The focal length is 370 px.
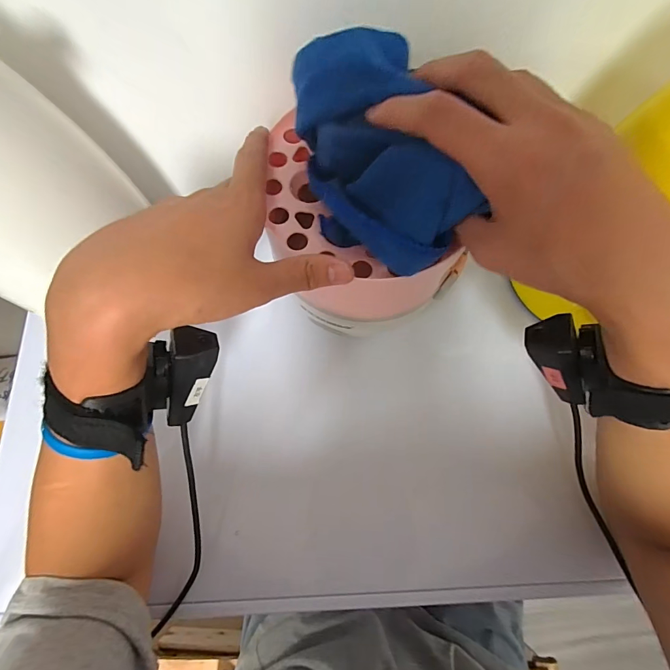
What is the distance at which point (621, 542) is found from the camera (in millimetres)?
300

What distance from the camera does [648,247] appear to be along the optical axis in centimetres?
17.6

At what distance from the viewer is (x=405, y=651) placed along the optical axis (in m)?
0.408

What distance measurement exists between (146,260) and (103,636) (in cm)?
23.5

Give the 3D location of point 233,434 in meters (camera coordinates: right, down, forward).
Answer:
(-0.102, 0.100, 0.376)

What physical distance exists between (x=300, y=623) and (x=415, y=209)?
468mm

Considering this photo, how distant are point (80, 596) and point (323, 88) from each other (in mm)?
357

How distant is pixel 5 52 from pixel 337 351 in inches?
13.73

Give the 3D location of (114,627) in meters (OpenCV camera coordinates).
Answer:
(-0.142, 0.188, 0.241)

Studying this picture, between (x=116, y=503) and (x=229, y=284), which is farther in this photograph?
(x=116, y=503)

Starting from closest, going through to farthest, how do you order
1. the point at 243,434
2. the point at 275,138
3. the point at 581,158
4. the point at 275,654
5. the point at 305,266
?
the point at 581,158 < the point at 305,266 < the point at 275,138 < the point at 243,434 < the point at 275,654

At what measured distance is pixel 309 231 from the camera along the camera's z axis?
265 mm

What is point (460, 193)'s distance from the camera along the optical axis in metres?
0.205

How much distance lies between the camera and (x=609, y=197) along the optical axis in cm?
17.9

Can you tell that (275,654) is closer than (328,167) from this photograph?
No

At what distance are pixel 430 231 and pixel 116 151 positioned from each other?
0.312 m

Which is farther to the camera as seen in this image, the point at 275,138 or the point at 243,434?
the point at 243,434

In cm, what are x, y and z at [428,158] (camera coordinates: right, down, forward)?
(5.1, -9.6, 20.4)

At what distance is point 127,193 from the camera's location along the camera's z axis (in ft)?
1.013

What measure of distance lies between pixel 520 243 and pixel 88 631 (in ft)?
1.117

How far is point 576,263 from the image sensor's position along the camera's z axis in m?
0.186

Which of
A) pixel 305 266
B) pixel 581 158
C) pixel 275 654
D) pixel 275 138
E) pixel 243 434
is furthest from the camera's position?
pixel 275 654

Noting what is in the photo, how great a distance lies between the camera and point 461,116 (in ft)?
0.591
